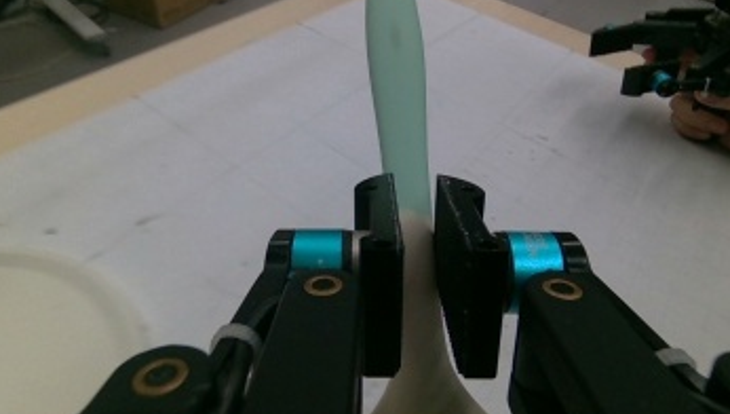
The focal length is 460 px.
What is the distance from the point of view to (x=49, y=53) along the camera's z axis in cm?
158.0

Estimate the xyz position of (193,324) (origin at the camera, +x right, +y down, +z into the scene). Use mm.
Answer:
(-97, 66, 263)

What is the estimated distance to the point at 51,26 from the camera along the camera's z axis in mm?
1696

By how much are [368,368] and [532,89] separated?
44.8 centimetres

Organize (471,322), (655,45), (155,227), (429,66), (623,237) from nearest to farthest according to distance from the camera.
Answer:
(471,322)
(155,227)
(623,237)
(655,45)
(429,66)

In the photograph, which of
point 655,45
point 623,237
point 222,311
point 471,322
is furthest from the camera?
point 655,45

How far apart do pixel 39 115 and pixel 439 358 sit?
416 millimetres

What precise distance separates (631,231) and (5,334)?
15.91 inches

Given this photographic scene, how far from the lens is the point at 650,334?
0.211ft

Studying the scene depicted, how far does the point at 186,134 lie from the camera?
0.371 metres

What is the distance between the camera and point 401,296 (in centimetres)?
8.3

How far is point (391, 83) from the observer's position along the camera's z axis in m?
0.139

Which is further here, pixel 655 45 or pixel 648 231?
pixel 655 45

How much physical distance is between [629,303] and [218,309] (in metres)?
0.262

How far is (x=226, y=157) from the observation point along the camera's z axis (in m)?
0.356

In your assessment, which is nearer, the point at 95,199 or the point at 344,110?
the point at 95,199

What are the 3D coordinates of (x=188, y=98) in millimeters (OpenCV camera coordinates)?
(-155, -96, 402)

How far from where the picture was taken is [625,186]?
1.241 feet

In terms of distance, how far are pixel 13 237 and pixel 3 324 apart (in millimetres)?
71

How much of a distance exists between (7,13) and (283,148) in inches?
78.60

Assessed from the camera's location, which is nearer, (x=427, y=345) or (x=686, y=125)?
(x=427, y=345)

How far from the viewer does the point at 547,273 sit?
0.252ft

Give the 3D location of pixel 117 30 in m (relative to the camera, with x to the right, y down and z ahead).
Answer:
(-0.942, -0.670, 1.723)
